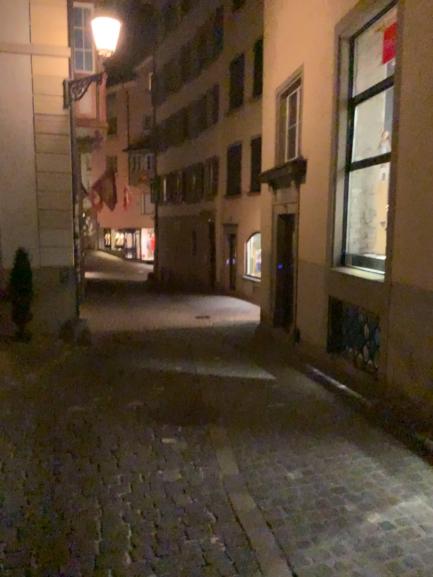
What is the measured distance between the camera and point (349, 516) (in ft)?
9.48

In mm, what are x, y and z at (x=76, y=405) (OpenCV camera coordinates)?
(-1419, 1263, 4910)

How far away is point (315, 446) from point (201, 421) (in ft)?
3.83

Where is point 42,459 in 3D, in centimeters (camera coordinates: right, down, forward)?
(-130, 133, 360)

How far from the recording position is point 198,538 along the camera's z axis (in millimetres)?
2666

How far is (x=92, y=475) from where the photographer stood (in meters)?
3.37

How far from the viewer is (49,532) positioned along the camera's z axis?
8.81 feet

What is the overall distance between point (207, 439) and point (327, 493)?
1.25m

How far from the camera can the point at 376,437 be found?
13.4 ft

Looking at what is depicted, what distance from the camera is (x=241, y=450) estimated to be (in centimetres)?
387

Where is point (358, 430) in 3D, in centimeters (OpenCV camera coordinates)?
(127, 132, 426)

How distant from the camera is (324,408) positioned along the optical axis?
4.86m

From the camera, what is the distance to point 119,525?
2.78 meters

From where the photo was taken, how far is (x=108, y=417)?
4625 mm
